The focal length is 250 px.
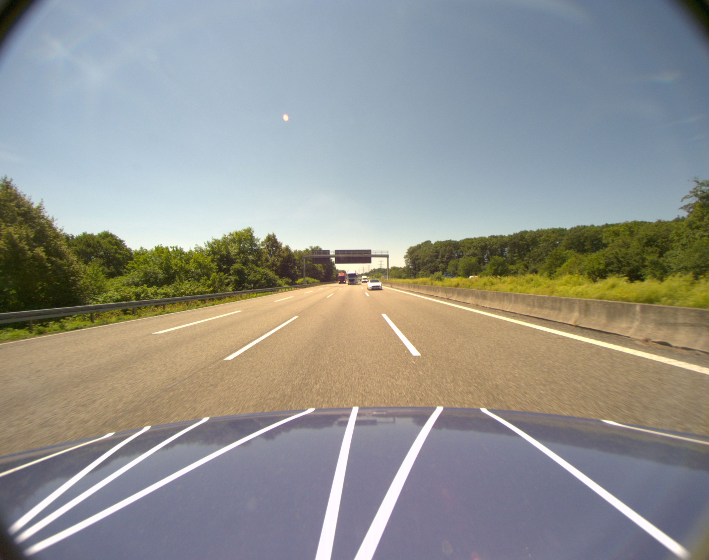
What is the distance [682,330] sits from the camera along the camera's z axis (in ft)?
15.5

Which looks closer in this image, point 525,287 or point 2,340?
point 2,340

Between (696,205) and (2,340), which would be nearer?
(2,340)

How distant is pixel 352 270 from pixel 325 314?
204 ft

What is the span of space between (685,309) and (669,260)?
151 feet

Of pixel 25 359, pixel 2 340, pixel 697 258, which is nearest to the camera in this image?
pixel 25 359

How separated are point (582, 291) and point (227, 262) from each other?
1305 inches

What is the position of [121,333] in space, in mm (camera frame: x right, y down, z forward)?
(-8440, 1817, 8978)

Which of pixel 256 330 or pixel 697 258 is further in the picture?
pixel 697 258

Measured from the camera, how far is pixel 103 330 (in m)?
9.49

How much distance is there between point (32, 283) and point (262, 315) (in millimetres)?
10623

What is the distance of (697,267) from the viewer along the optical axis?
1174 inches

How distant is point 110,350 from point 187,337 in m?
1.75

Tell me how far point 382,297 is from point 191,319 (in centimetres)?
1346

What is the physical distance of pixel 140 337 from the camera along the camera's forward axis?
819 centimetres

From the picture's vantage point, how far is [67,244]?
14.4 meters

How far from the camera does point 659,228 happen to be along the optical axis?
4776 centimetres

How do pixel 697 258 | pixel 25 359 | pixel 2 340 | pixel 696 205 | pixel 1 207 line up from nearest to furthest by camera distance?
pixel 25 359 < pixel 2 340 < pixel 1 207 < pixel 697 258 < pixel 696 205

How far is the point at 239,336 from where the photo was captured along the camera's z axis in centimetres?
792

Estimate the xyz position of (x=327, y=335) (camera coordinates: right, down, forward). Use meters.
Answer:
(-0.87, 1.60, 7.55)

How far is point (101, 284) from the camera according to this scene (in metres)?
15.6

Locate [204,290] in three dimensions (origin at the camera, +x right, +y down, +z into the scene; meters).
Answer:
(-13.68, 0.68, 22.47)

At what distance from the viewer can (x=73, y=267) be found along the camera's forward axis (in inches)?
519
